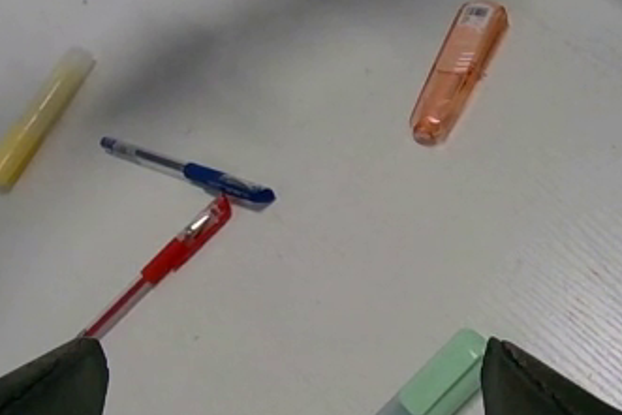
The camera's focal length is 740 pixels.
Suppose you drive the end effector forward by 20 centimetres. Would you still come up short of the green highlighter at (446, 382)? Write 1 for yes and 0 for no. 0
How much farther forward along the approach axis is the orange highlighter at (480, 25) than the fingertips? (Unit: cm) 26.8
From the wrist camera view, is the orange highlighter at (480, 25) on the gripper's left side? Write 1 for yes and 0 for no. 0
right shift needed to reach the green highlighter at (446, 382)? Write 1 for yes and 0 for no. 1
